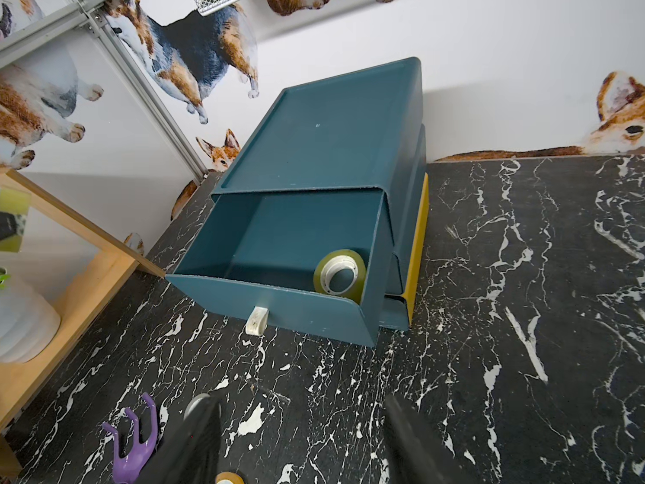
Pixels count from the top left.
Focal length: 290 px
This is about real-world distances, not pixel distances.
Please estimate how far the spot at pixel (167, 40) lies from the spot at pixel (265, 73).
~235mm
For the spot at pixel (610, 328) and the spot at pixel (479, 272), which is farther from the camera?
the spot at pixel (479, 272)
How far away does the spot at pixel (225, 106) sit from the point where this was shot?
~679mm
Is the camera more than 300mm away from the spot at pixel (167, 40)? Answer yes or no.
yes
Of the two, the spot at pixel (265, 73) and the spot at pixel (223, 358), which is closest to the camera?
the spot at pixel (223, 358)
